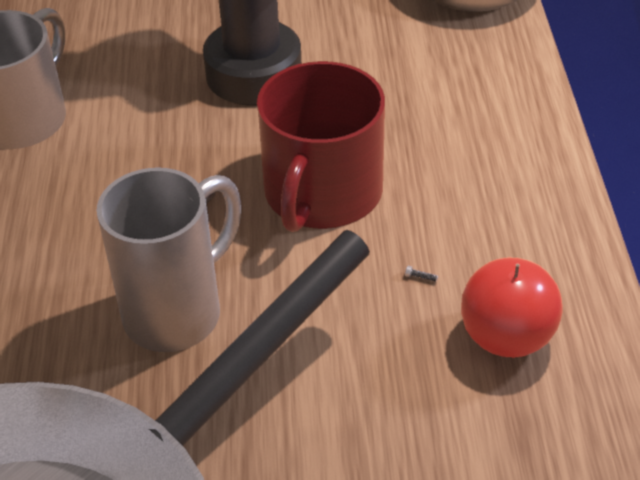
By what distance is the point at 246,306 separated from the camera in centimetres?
75.4

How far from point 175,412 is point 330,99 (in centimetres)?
28.8

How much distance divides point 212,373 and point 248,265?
14.3 centimetres

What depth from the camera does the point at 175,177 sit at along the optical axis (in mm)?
698

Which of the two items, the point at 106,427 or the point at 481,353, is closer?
the point at 106,427

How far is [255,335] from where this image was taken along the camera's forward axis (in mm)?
661

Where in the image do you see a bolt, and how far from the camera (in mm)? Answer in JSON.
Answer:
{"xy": [420, 274], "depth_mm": 763}

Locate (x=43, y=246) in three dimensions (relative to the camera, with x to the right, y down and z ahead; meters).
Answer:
(-0.195, 0.005, 0.797)

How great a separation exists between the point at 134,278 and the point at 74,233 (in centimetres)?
14.3

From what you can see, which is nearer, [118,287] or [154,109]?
[118,287]

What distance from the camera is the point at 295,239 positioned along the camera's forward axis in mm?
796

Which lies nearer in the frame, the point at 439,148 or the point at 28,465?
the point at 28,465

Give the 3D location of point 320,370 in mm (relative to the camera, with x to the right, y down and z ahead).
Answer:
(0, 83, 716)

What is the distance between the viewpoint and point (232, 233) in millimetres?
752

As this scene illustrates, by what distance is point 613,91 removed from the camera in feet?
6.050

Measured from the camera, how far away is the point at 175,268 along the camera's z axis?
67.6 centimetres

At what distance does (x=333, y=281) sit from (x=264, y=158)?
143mm

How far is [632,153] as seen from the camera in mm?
1739
